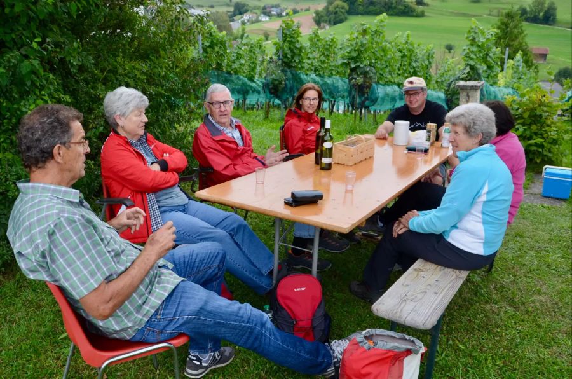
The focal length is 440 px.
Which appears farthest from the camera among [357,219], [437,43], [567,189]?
[437,43]

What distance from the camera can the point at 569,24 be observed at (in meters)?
48.5

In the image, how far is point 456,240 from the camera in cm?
240

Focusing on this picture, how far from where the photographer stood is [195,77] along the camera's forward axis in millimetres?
4762

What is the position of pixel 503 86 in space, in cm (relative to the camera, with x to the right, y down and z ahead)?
(696, -331, 1425)

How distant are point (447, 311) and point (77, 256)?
2.36 metres

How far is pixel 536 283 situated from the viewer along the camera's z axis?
332 cm

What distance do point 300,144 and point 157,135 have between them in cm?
151

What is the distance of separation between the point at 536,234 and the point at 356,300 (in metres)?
2.27

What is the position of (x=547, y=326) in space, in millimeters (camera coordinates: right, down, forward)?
(1642, 860, 2789)

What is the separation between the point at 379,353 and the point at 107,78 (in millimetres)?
3280

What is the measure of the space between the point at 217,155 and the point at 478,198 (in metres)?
1.74

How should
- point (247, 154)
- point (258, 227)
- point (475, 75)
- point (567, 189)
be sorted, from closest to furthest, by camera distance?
point (247, 154)
point (258, 227)
point (567, 189)
point (475, 75)

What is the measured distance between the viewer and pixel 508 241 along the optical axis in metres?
4.02

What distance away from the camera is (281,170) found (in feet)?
10.0

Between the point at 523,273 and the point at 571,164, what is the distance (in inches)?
166

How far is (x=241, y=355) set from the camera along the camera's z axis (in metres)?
2.40

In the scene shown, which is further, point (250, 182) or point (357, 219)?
point (250, 182)

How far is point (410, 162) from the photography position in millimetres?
3316

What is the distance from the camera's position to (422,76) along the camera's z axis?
13.1 m

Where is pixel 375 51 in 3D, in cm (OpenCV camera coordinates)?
(195, -298, 961)

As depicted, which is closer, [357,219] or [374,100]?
[357,219]

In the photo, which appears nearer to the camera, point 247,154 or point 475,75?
point 247,154
